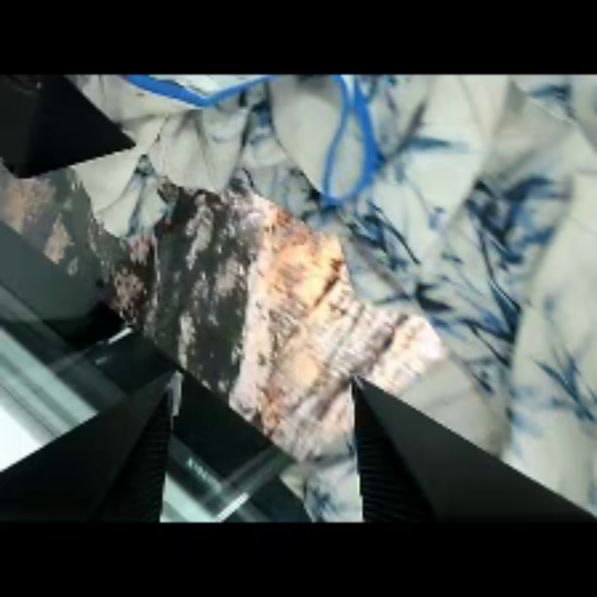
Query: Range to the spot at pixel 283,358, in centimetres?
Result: 37.5 centimetres
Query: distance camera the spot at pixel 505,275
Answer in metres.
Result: 0.329 metres
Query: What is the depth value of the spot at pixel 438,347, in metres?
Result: 0.343 metres
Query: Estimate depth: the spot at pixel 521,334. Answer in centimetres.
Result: 32.8 centimetres
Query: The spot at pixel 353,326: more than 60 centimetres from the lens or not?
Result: no
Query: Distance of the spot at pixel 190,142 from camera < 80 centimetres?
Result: yes
